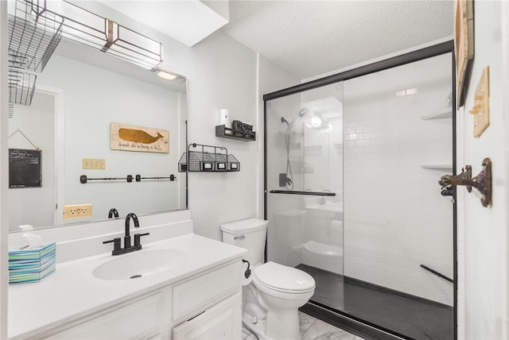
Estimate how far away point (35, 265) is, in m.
0.92
